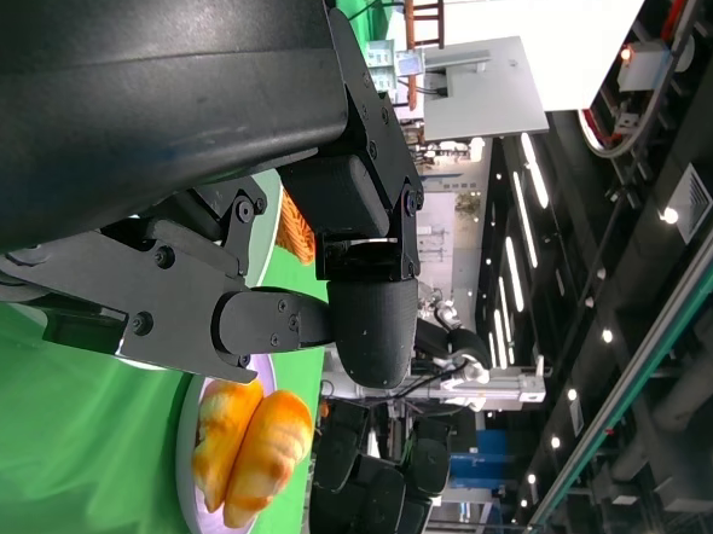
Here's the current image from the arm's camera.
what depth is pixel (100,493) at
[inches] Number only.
11.4
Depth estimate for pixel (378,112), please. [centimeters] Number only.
12.2
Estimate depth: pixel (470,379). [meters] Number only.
2.722
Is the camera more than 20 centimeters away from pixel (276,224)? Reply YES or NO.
YES
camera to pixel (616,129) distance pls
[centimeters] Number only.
500.3
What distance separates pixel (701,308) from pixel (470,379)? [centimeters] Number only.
250.3
